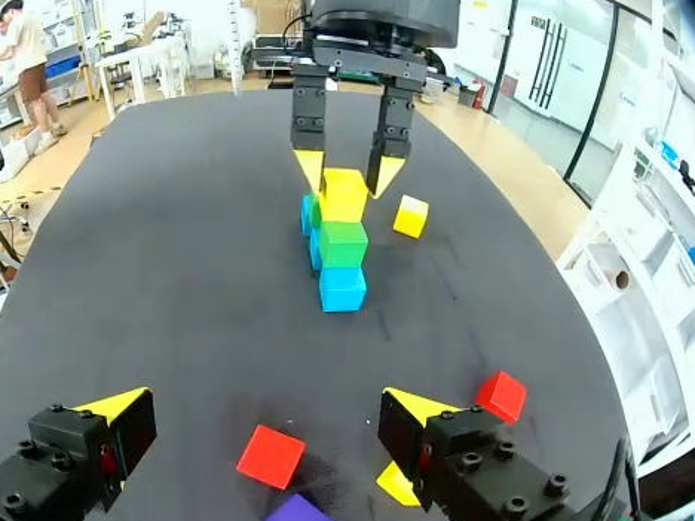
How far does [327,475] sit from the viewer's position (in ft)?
0.549

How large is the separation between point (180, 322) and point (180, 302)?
21 millimetres

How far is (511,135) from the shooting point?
10.915ft

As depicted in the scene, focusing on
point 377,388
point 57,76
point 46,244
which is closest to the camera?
point 377,388

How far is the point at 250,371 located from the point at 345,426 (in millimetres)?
79

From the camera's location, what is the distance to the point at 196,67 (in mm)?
3025

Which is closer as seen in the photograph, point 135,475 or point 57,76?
point 135,475

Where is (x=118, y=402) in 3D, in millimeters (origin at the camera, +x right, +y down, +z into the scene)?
(-70, 45, 72)

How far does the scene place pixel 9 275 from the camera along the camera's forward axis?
0.846m

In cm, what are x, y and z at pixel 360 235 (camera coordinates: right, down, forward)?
(1.0, -1.9, 23.7)

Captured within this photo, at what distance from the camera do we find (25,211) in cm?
124.1

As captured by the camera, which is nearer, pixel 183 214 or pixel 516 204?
pixel 183 214

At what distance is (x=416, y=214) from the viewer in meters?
0.325

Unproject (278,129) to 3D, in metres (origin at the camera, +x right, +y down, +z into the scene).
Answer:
(-0.105, -0.219, 0.482)

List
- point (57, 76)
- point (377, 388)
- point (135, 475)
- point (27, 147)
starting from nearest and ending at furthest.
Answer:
point (135, 475), point (377, 388), point (27, 147), point (57, 76)

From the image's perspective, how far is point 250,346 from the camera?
221 millimetres

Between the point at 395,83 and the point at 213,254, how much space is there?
0.709 feet

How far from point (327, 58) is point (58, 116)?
3473mm

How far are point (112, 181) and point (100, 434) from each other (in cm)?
41.2

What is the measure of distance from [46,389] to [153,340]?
0.109 metres

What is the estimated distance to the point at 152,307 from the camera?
0.222 m

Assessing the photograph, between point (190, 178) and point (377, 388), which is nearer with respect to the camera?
point (377, 388)

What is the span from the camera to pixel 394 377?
0.226m
